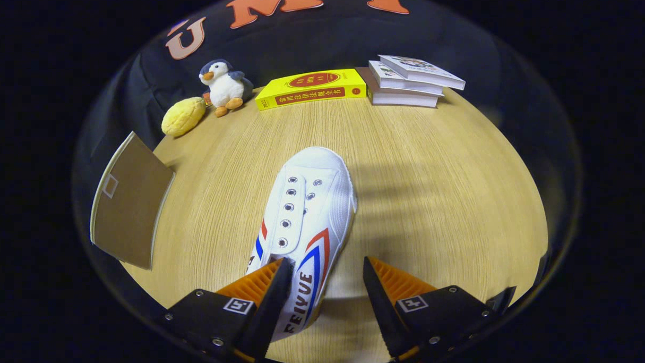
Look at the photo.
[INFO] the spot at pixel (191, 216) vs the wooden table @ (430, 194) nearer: wooden table @ (430, 194)
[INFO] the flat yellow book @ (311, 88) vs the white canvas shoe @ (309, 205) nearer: white canvas shoe
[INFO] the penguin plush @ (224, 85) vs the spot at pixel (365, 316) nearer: spot at pixel (365, 316)
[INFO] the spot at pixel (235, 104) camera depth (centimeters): 41.3
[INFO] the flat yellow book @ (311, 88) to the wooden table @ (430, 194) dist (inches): 13.5
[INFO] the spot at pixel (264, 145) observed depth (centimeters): 29.3
